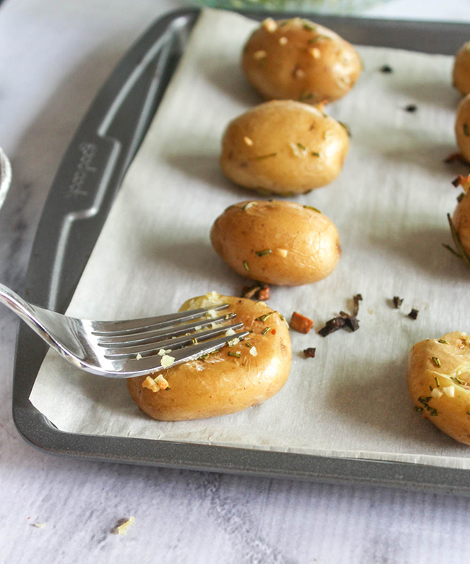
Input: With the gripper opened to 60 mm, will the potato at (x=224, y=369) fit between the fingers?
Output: yes
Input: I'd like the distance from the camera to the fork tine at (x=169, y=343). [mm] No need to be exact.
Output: Looks like 312 mm.
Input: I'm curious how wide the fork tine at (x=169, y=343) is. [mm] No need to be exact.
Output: That'd be about 4 mm.
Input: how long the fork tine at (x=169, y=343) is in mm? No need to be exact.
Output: Around 47 mm, longest side.
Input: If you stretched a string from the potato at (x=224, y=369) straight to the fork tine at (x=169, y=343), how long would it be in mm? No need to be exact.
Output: Just about 22 mm.
